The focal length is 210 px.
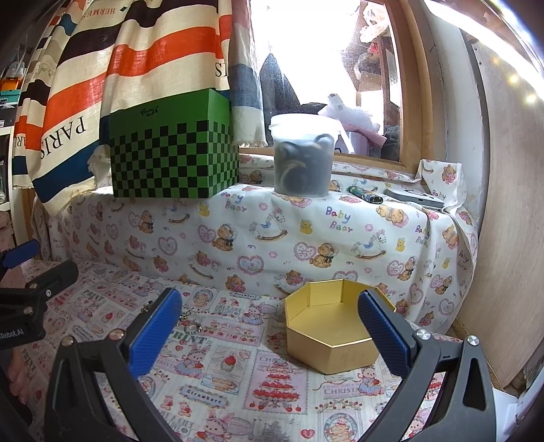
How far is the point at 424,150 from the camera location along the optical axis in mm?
314

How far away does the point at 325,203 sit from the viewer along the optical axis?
0.787 ft

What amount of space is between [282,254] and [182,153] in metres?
0.178

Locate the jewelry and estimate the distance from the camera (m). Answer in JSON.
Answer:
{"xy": [190, 326], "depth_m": 0.216}

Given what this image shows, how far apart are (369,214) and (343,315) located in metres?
0.131

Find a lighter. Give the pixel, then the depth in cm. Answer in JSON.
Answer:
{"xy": [366, 194], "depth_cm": 25.8}

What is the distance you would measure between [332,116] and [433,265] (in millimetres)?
348

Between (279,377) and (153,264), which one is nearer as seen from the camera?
(279,377)

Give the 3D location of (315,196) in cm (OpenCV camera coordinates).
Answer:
(5.7, -4.2, 25.8)

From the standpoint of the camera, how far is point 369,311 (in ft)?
0.291

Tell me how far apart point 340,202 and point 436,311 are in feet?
0.906

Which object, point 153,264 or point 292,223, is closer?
point 292,223

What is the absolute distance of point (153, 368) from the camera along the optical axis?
0.148 m

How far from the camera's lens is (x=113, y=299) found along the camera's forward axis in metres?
0.226

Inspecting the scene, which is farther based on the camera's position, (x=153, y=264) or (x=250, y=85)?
(x=153, y=264)

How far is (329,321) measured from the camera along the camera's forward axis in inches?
9.08

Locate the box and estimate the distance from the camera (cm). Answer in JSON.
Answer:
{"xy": [332, 332], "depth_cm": 21.2}

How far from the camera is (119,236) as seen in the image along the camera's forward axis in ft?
0.973

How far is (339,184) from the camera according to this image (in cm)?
32.6

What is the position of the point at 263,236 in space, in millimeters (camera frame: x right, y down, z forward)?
(-9, 9, 264)
